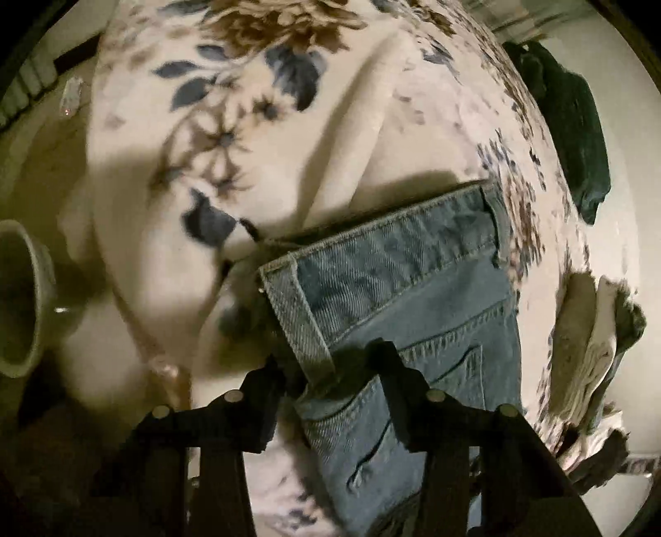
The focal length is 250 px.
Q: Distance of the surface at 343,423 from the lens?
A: 9.7 centimetres
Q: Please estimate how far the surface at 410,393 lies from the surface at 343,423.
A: 3.9 centimetres
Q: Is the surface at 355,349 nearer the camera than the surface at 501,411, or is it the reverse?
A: the surface at 501,411
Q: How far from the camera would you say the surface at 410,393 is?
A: 7.5 centimetres
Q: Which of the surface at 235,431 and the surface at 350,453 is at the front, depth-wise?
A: the surface at 235,431
